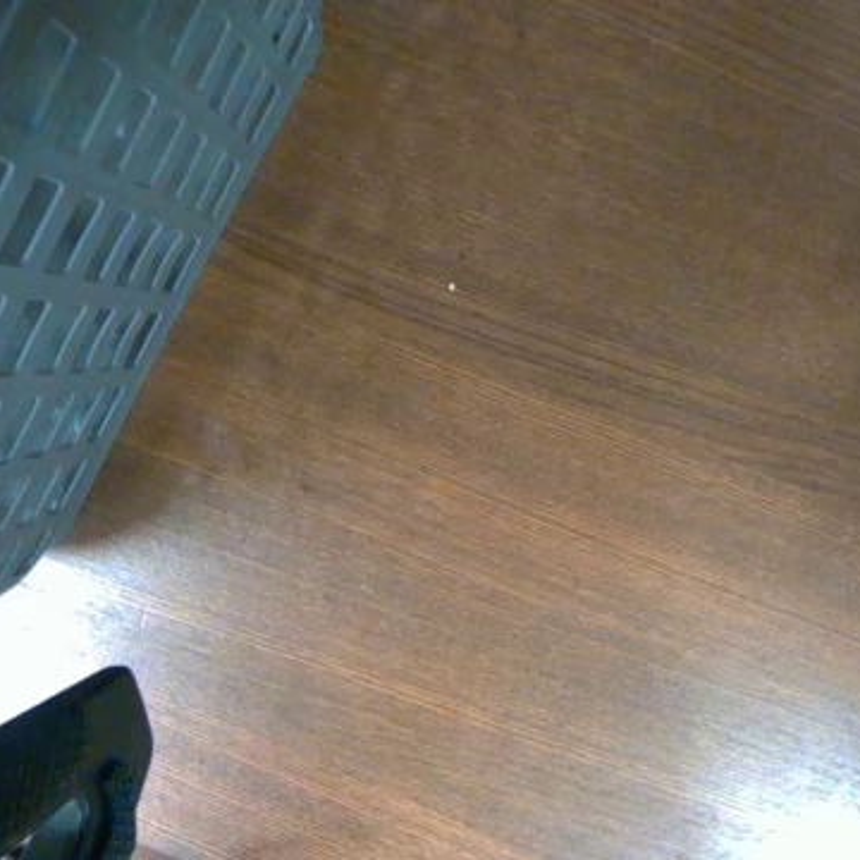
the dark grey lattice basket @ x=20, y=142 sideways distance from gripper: left 13 cm
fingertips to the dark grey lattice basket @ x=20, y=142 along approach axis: 14 cm
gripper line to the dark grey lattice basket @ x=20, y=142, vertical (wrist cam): up 5 cm
